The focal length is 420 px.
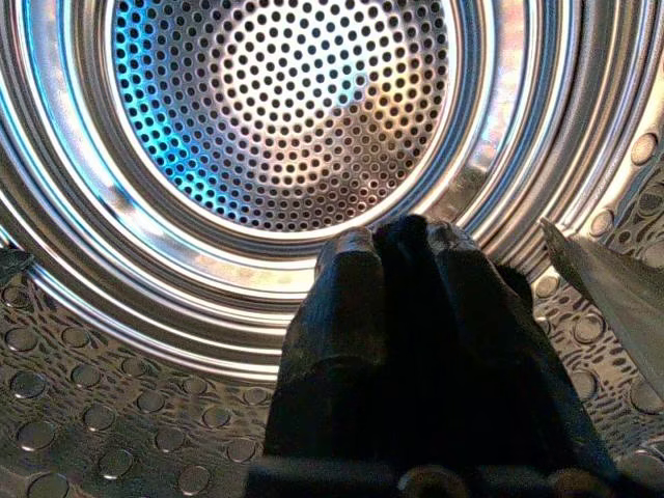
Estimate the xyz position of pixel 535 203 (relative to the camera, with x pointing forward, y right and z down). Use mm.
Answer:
(372, 182, -34)

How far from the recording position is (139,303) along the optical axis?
0.403 metres

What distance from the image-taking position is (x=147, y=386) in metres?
0.383

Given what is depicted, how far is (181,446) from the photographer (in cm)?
35.0

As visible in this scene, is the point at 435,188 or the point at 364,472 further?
the point at 435,188

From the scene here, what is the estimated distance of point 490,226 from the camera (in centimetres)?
38.8

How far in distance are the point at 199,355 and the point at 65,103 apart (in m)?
0.261

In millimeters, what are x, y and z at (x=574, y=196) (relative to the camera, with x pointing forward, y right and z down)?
(357, 208, -38)

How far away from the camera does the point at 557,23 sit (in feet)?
1.130

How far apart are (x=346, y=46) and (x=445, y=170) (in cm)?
15.3

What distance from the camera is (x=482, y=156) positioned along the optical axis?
393mm

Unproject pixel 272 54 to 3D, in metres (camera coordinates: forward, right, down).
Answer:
(0.405, -0.056, -0.180)

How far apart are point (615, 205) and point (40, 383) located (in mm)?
486

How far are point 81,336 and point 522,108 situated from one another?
443 mm

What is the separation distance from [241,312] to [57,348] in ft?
0.516

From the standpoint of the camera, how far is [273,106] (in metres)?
0.425

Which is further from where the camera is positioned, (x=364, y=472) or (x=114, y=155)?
(x=114, y=155)

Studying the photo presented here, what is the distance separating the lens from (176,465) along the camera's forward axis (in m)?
0.338

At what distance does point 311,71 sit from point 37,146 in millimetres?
257

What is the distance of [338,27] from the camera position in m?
0.393
